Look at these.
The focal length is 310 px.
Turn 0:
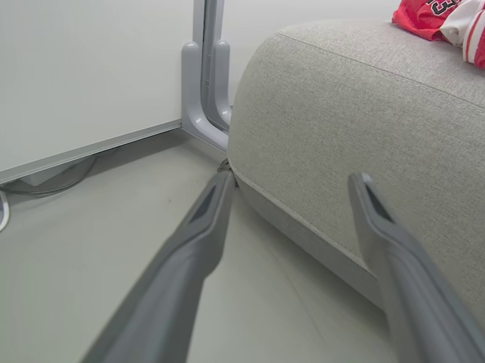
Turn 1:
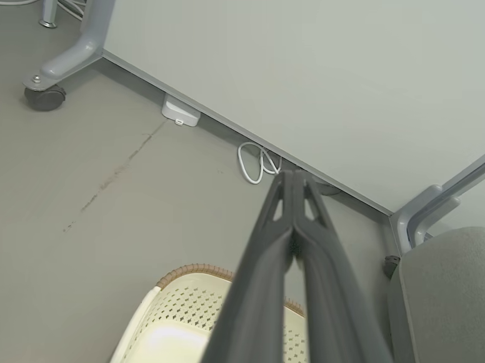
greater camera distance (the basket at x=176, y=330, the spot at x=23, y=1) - The spot at x=23, y=1.
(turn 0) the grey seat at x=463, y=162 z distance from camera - 23.4 cm.
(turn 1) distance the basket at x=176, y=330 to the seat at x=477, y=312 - 49.2 cm.
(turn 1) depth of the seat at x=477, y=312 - 46.1 cm.
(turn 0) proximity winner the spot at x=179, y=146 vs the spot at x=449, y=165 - The spot at x=449, y=165.
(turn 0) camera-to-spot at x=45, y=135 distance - 51.3 cm.
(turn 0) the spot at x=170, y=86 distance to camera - 62.4 cm.
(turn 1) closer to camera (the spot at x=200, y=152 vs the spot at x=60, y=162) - The spot at x=60, y=162.
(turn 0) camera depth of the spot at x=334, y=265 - 42.0 cm.
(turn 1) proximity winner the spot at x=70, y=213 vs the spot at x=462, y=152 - The spot at x=70, y=213.
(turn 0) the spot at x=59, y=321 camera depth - 42.2 cm.
